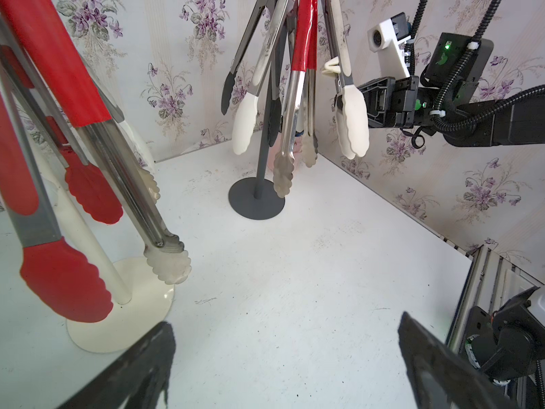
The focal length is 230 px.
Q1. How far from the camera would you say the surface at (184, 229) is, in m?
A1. 0.484m

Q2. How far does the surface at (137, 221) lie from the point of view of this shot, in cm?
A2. 22.4cm

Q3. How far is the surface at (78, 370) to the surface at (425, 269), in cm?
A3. 63.2cm

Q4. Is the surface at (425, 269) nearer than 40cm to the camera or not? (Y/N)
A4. N

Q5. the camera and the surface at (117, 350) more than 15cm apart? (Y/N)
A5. Y

